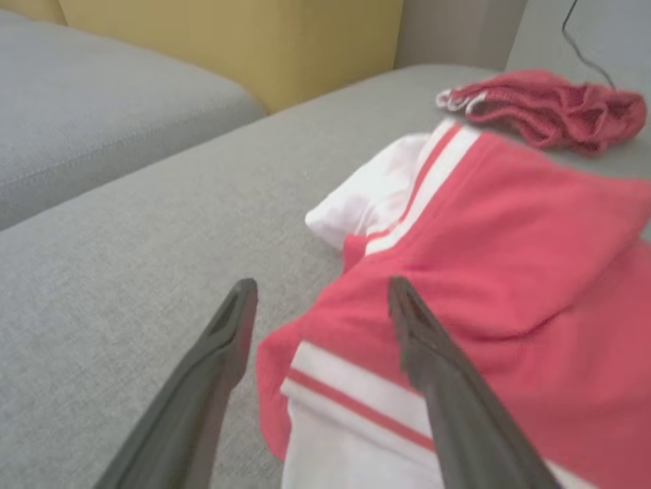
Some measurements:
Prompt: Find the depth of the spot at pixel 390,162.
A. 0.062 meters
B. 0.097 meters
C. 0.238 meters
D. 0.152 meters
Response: D

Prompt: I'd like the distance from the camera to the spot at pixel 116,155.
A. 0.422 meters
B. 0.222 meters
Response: A

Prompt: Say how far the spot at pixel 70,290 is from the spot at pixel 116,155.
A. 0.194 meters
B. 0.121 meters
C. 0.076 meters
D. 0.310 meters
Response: D

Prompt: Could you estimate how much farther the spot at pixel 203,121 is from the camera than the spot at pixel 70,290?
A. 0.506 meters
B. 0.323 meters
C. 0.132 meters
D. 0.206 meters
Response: B

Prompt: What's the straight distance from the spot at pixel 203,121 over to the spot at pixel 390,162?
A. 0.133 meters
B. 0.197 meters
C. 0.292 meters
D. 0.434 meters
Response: D

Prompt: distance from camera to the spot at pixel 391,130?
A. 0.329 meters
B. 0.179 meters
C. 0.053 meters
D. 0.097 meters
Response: A

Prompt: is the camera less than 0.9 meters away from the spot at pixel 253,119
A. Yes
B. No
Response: A

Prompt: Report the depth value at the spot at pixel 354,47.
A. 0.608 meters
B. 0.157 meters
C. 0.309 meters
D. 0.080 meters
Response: A

